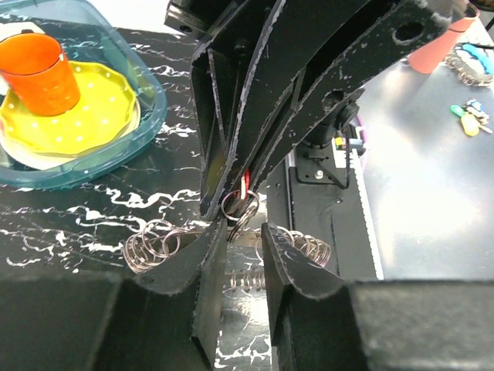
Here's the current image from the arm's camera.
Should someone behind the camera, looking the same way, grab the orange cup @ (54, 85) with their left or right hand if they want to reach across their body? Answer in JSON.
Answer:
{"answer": "right"}
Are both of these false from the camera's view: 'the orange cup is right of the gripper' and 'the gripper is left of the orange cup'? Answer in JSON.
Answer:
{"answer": "yes"}
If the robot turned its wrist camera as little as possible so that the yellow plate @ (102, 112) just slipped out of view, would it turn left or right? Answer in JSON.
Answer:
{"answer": "right"}
